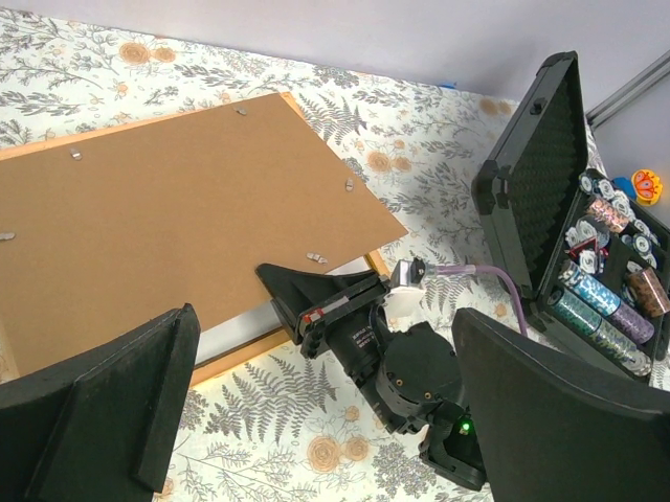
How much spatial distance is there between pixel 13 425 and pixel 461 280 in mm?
653

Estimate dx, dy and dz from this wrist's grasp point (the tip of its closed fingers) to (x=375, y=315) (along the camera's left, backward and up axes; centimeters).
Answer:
(-4.1, -27.4, -4.0)

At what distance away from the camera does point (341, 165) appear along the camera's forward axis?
0.58 metres

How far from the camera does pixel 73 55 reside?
0.60m

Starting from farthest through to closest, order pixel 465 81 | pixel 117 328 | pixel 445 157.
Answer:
pixel 465 81
pixel 445 157
pixel 117 328

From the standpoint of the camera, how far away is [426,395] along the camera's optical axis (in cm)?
31.8

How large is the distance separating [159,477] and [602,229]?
2.593ft

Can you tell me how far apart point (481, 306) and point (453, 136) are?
0.31m

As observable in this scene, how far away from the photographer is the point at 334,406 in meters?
0.54

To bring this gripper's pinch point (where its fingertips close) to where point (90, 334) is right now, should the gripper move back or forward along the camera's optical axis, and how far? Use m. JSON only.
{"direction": "forward", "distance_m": 0.240}

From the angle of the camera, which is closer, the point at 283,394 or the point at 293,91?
the point at 283,394

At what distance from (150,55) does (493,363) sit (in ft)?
2.24

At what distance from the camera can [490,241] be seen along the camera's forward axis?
1.941 feet

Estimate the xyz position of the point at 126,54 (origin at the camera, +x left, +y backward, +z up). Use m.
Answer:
(0.294, -0.629, 0.276)

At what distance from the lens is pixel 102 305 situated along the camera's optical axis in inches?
16.04

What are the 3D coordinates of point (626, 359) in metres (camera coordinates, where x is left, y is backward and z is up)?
(-0.420, -0.643, -0.156)

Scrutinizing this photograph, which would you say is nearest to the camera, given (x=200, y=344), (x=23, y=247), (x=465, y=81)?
(x=23, y=247)

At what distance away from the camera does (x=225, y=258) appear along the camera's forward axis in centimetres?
46.4

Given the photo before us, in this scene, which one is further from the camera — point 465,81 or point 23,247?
point 465,81

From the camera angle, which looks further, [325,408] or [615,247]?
[615,247]

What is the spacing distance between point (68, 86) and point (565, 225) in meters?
0.74

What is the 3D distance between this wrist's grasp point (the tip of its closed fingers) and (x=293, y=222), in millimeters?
367

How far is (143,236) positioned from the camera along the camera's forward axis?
461 millimetres

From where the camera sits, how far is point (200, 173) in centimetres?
53.1

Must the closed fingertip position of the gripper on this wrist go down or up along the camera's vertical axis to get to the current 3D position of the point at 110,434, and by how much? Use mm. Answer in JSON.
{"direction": "down", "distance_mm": 17}

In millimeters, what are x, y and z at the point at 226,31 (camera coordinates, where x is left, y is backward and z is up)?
(161, -668, 326)

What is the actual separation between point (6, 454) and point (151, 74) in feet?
2.19
